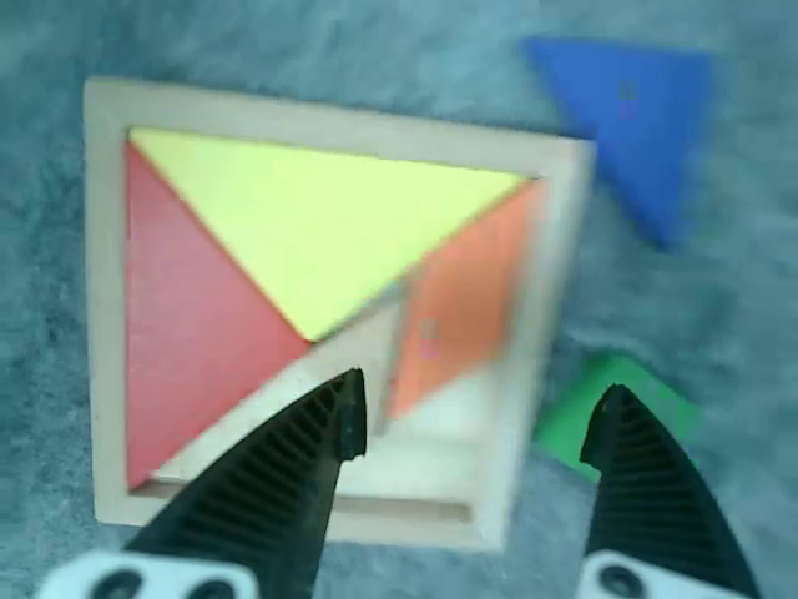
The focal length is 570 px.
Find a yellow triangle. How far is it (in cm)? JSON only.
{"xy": [331, 224], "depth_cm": 15.8}
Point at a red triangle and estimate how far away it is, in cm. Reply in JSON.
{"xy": [188, 323], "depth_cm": 16.2}
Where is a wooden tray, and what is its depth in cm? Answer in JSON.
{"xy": [107, 312], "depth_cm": 16.2}
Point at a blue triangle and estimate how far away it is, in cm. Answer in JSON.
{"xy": [637, 112], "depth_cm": 15.2}
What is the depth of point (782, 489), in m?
0.19
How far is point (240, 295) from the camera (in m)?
0.16
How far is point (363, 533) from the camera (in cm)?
17.9
